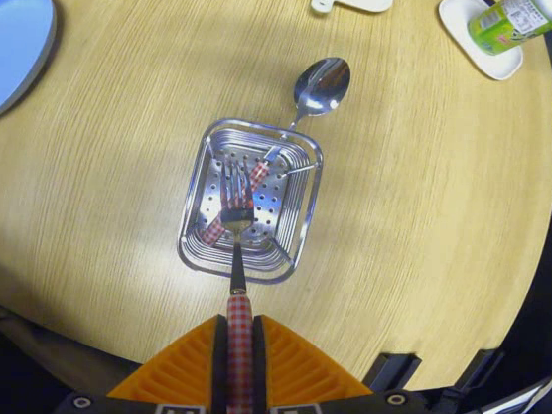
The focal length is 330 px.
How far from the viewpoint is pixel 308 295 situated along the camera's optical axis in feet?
1.021

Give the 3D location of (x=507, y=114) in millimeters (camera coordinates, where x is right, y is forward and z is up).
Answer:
(302, 323, 126)

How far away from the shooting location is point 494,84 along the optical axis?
31.7 centimetres

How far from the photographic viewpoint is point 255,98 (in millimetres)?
289

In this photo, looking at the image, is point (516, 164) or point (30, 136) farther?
point (516, 164)

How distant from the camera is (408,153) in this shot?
0.311m

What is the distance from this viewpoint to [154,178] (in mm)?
284

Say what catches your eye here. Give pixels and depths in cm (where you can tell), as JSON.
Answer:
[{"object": "white dish", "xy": [464, 20], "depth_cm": 30.2}, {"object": "fork", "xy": [236, 208], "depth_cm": 22.1}, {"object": "wire cutlery holder", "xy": [206, 159]}]

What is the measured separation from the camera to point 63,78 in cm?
26.3

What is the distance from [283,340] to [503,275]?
1.225ft

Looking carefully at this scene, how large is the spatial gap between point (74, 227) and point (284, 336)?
256mm

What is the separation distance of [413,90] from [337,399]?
0.332 m

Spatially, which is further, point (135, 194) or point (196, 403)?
point (135, 194)

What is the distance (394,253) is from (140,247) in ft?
0.827

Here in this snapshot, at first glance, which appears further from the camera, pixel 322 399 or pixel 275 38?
pixel 275 38

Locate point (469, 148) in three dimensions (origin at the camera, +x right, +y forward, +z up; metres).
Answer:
(0.222, 0.318, 0.071)

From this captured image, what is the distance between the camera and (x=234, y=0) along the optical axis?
10.95 inches

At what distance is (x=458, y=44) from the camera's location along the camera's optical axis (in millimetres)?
308
